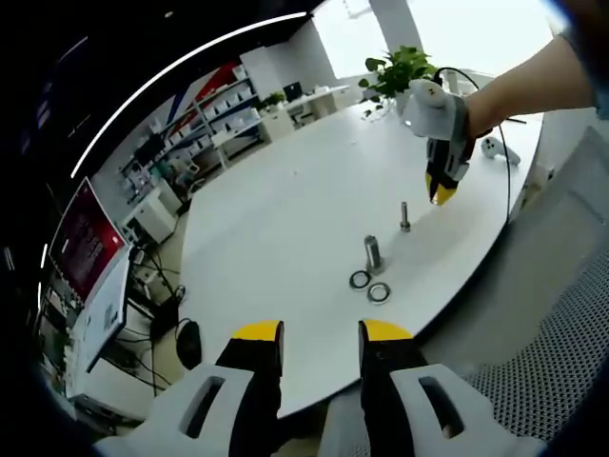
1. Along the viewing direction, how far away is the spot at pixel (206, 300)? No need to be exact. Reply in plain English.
The distance from the camera to the spot at pixel (206, 300) is 16 inches.
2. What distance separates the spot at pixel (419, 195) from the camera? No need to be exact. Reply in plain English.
In this image, the depth of the spot at pixel (419, 195) is roughly 15 inches.
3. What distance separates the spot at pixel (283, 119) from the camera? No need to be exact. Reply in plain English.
In this image, the depth of the spot at pixel (283, 119) is roughly 100 inches.
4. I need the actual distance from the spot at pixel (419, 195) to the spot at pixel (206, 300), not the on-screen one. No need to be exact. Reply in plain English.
A straight line from the spot at pixel (419, 195) to the spot at pixel (206, 300) would be 21 inches long.
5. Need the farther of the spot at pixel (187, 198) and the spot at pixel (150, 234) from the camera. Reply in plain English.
Of the spot at pixel (187, 198) and the spot at pixel (150, 234), the camera is farther from the spot at pixel (187, 198).
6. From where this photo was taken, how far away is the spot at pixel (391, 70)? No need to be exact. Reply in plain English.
The spot at pixel (391, 70) appears at a camera distance of 26 inches.
